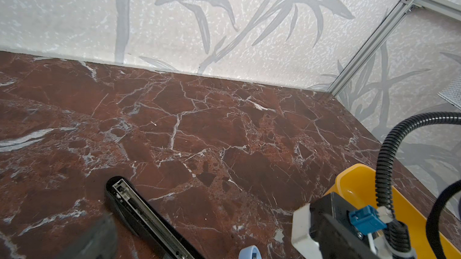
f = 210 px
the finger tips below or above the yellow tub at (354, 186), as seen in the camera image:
Below
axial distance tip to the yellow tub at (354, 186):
24 cm
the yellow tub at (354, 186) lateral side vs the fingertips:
Right
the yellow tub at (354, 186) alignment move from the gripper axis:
Right by 28 cm, down by 23 cm
